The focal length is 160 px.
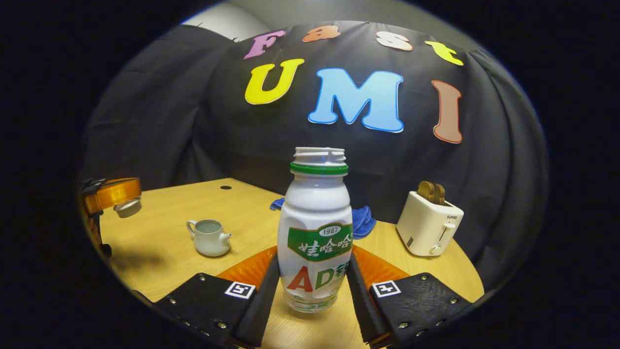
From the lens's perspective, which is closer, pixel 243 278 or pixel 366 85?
pixel 243 278

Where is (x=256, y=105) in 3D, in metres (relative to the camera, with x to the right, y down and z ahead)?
(-0.246, -0.359, 0.633)

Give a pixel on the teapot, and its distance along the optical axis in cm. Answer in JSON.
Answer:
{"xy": [209, 237], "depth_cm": 22.1}

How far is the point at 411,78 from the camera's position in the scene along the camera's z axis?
408mm

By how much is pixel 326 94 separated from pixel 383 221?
57.8 cm

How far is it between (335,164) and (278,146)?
55.6 centimetres

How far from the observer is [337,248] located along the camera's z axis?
92mm

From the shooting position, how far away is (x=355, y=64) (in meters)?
0.472

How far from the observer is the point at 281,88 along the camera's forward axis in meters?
0.580

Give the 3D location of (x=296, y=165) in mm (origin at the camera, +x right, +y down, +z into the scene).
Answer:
(-8, -6, 97)

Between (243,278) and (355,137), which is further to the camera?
(355,137)

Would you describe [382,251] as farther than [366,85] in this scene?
No

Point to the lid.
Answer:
[127,208]

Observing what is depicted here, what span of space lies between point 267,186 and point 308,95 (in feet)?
1.510

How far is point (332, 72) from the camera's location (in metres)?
0.500

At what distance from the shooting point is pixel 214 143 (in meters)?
0.722

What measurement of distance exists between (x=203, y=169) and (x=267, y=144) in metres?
0.427

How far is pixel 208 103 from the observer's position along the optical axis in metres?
0.675

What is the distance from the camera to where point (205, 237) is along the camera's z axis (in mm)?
216
